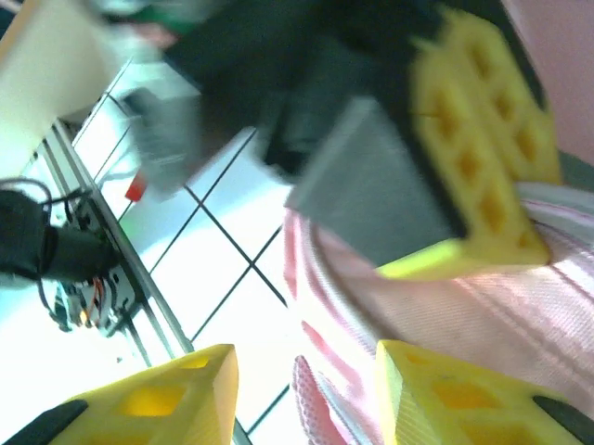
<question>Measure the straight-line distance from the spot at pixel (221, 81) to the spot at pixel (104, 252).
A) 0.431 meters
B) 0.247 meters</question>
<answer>A)</answer>
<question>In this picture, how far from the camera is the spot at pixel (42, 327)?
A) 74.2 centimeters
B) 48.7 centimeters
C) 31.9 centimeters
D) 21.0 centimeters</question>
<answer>B)</answer>
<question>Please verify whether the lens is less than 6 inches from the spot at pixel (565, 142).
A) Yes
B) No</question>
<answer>B)</answer>
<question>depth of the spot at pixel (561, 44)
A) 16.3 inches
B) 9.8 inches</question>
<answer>B)</answer>
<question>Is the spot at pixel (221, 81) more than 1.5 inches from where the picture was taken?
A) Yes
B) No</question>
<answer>A)</answer>
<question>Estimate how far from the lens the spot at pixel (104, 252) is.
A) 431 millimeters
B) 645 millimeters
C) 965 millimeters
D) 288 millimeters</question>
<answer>A)</answer>
